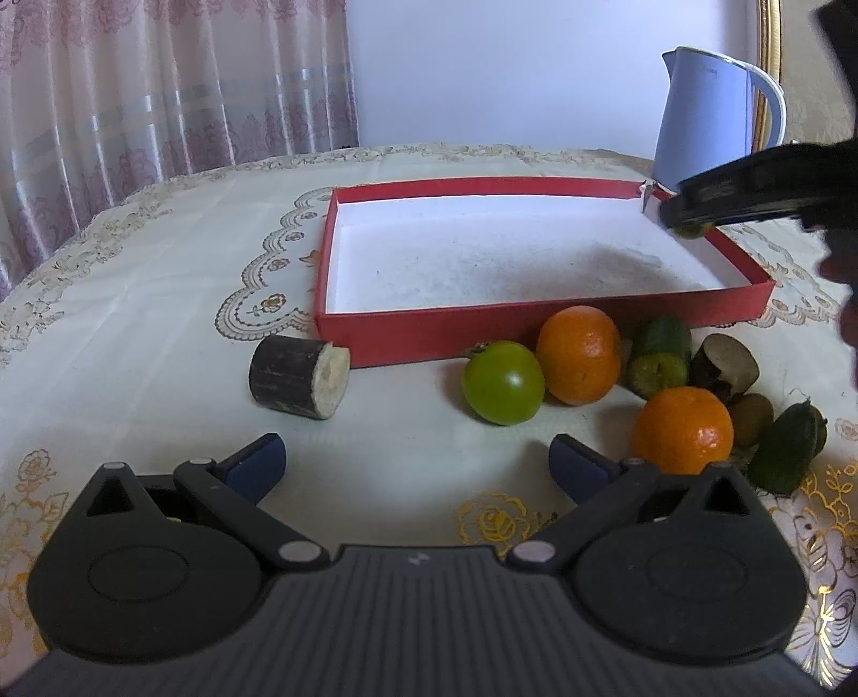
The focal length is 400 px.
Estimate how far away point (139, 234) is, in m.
0.378
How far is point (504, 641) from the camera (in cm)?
4.0
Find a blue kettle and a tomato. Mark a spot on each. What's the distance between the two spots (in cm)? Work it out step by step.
Blue kettle: at (707, 121), depth ≈ 37.4 cm
Tomato: at (502, 380), depth ≈ 15.4 cm
Difference in the image plane ≈ 47.6 cm
Depth difference = 37.4 - 15.4 = 22.0 cm
Distance = √(difference in the image plane² + depth difference²) = √(47.6² + 22.0²) = 52.4 cm
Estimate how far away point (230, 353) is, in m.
0.209
